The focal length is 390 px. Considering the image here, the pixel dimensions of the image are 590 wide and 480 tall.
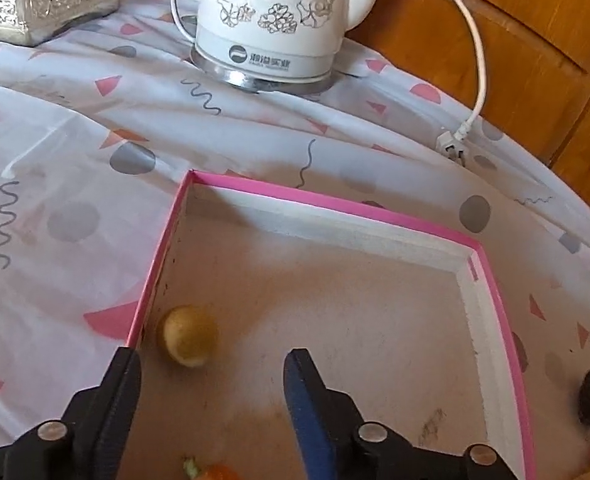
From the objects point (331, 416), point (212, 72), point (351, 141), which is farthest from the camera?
point (212, 72)

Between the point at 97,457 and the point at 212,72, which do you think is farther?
the point at 212,72

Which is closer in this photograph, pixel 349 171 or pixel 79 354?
pixel 79 354

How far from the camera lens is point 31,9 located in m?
0.29

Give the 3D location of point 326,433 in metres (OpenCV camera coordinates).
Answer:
(0.008, 0.041, 0.076)

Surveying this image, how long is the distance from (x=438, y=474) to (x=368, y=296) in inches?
5.60

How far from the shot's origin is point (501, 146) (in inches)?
15.87

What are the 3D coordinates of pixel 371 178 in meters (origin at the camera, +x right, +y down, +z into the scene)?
(0.058, -0.045, 0.281)

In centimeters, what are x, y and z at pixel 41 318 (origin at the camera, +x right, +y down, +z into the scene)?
(-11.4, 3.6, 14.5)

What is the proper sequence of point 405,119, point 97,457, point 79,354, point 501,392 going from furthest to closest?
point 405,119 > point 501,392 > point 79,354 > point 97,457

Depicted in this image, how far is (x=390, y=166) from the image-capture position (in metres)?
0.28

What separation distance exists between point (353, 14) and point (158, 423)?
1.214 feet

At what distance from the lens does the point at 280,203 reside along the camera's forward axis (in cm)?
21.1

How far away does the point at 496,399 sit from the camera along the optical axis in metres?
0.18

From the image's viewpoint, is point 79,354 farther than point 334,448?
Yes

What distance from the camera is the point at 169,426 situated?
0.437ft

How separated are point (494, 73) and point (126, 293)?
1.466 feet

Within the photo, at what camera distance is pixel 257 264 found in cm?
20.1

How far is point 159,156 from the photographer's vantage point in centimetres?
23.8

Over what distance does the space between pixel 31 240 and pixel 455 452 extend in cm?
24.8

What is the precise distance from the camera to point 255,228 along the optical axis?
0.707ft

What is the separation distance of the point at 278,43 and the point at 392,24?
0.18 m
